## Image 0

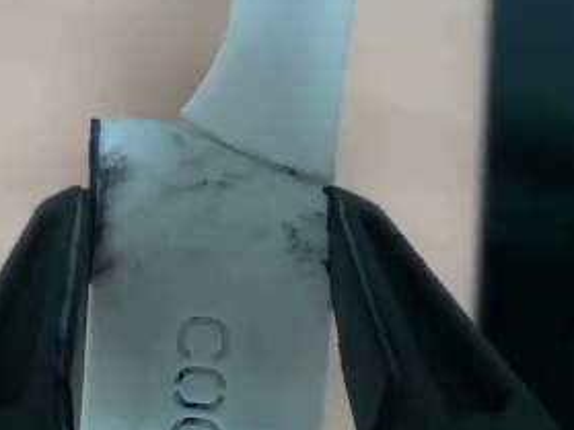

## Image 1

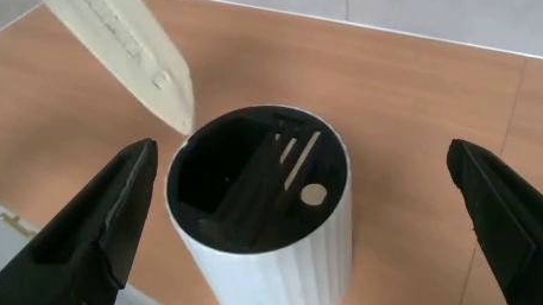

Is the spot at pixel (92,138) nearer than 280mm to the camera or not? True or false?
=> false
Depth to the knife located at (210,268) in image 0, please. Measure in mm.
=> 129
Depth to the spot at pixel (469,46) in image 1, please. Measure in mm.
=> 662
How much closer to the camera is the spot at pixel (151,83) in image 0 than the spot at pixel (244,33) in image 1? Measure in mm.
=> 400
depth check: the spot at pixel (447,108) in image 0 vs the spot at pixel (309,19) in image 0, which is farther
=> spot at pixel (447,108) in image 0
